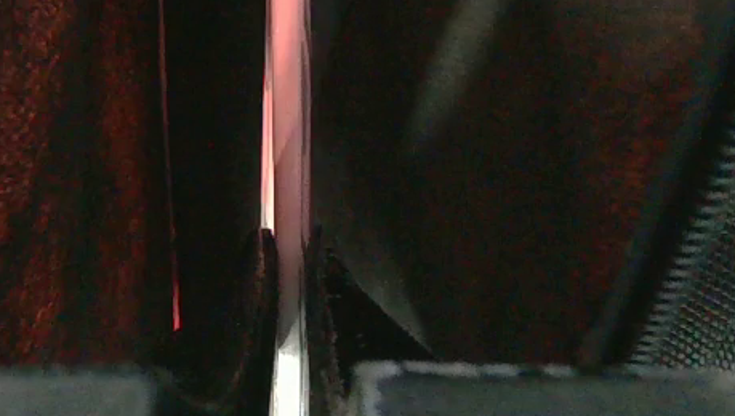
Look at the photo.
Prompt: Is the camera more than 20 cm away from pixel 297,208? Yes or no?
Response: No.

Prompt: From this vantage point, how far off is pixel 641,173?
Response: ~9.6 cm.

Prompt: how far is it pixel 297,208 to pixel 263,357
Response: ~5.0 cm.

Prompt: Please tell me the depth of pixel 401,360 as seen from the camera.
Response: ~8.2 cm.

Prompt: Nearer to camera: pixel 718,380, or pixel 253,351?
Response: Pixel 718,380.

